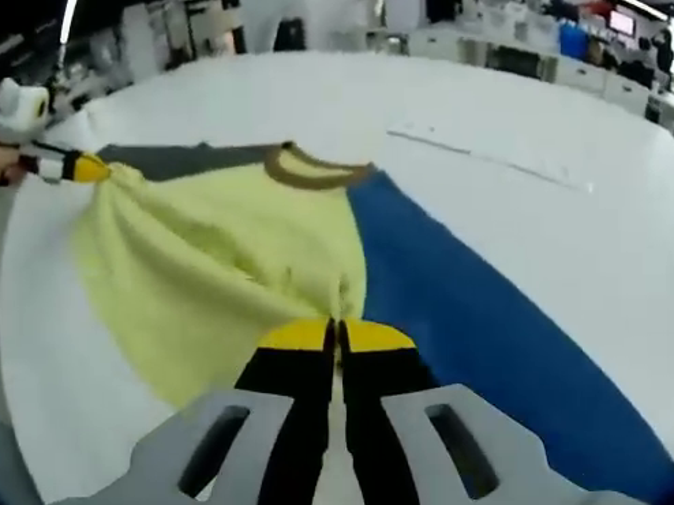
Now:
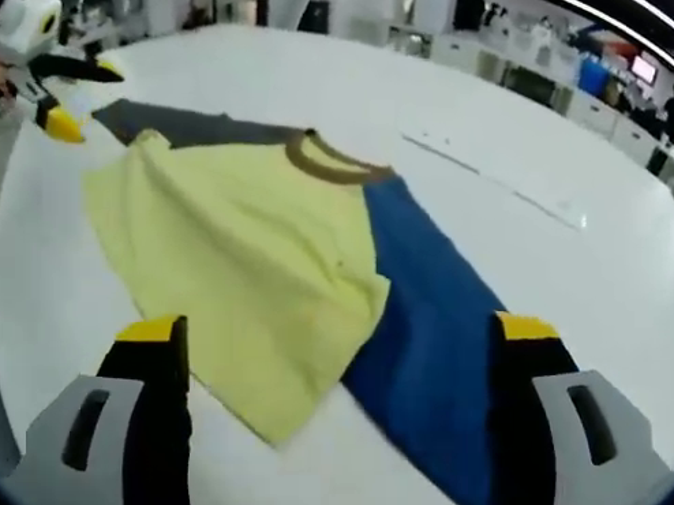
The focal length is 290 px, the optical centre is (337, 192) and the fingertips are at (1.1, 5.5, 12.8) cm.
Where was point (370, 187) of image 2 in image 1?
[353, 188]
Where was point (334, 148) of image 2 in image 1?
[313, 156]
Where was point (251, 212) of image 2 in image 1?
[234, 232]
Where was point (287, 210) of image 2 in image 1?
[267, 227]
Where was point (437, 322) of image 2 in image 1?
[434, 315]
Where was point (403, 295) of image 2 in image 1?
[396, 291]
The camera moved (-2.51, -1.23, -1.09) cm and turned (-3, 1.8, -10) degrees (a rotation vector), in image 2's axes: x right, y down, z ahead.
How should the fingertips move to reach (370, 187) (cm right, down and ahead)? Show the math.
Same point in image 1: (353, 188)
Lens distortion: small
With the camera's turn undone = (353, 188) rotated by (3, -1.8, 10) degrees = (346, 175)
Parallax in x = 346 − 370 = -24 px
Pixels from centre = 346 − 337 = 9 px
Depth = (focal length × move right − pixels from centre × move ahead) ÷ parallax = (290 × (-2.51) − 9 × (-1.09)) ÷ (-24) = (-727.9 − (-9.81)) ÷ (-24) = -718.09 ÷ (-24) = 29.9 cm
Right of the camera = (x − centre x) × depth ÷ focal length = (370 − 337) × 29.9 ÷ 290 = 3.4 cm
Down from the camera = (y − centre y) × depth ÷ focal length = (187 − 192) × 29.9 ÷ 290 = -0.5 cm
Offset = (right, down, depth) − fingertips = (3.4, -0.5, 29.9) − (1.1, 5.5, 12.8) = (2.3, -6.0, 17.1) cm
Is that point where the fingertips would close? no
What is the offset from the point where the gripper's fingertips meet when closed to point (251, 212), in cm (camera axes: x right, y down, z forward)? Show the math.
Same point in image 1: (234, 232)
Lens distortion: too large to triangulate
Depth by eye ≈ 25.4 cm
Right of the camera ≈ -7.7 cm
Down from the camera ≈ 1.8 cm
Offset = (right, down, depth) − fingertips = (-7.7, 1.8, 25.4) − (1.1, 5.5, 12.8) = (-8.8, -3.7, 12.6) cm
Is that point where the fingertips would close? no
